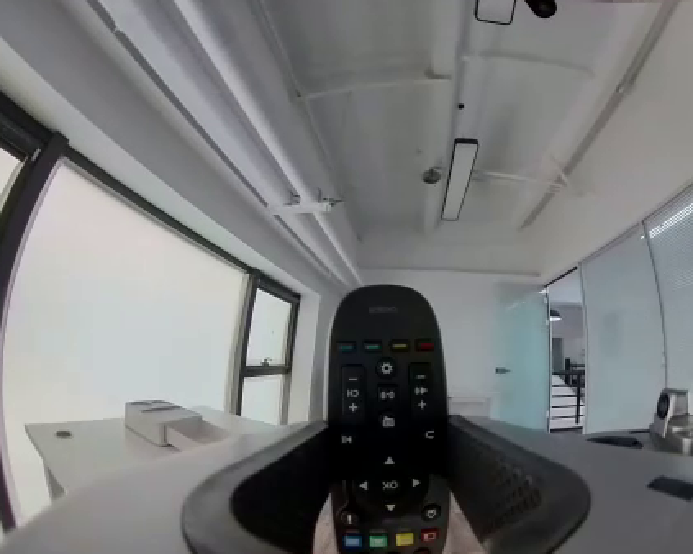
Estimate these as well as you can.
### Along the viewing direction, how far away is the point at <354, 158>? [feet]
9.1 ft, roughly.

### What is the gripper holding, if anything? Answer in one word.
Remote

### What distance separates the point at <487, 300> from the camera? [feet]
Around 10.7 ft.

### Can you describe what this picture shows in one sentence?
A gripper holds a black remote control upright in a bright white office with large windows on the left, a ceiling with exposed pipes, and an open glass door on the right.

